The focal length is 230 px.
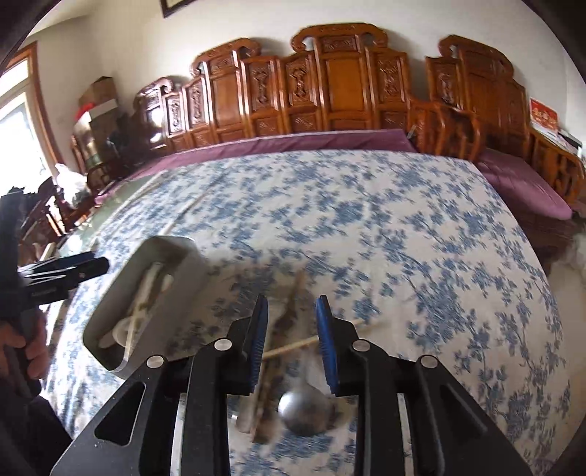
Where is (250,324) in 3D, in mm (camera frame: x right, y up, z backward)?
(-18, -33, -91)

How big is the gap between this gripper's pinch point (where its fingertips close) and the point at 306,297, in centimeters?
12.9

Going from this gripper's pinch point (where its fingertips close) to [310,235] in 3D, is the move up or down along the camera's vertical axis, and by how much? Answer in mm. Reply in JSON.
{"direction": "up", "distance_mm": 54}

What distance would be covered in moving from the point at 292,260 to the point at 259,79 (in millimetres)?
1224

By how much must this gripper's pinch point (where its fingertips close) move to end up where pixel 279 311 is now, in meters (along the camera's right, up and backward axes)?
(-0.015, -0.036, -0.119)

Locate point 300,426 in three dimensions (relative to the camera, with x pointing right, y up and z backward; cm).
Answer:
(0.7, -15.7, -15.3)

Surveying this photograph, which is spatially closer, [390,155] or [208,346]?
[208,346]

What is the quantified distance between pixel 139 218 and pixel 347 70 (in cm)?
114.6

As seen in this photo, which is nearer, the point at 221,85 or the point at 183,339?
the point at 183,339

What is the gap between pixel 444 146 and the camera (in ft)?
1.682

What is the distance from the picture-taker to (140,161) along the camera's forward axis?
59.64 inches

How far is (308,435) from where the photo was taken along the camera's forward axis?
0.476ft

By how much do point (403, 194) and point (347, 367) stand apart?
0.384 m

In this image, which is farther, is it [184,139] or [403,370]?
[184,139]

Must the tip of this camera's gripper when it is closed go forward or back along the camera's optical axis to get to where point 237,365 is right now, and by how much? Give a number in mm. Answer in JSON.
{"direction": "back", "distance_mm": 61}

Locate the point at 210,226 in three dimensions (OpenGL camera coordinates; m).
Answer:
(-0.148, 0.038, -0.395)

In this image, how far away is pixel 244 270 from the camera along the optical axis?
0.302 metres

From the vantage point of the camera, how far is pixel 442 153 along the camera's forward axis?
0.533 metres

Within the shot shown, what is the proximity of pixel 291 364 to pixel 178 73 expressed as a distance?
5.944ft

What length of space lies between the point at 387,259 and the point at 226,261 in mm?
223

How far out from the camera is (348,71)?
87.2cm

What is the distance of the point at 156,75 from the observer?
1109 mm

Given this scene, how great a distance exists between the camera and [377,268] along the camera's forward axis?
267 millimetres

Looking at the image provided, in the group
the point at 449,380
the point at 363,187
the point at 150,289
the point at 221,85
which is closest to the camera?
the point at 449,380

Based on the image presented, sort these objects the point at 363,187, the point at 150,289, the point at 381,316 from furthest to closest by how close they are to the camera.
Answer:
the point at 363,187
the point at 150,289
the point at 381,316

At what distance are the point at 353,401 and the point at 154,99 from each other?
200.4 centimetres

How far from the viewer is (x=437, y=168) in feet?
1.415
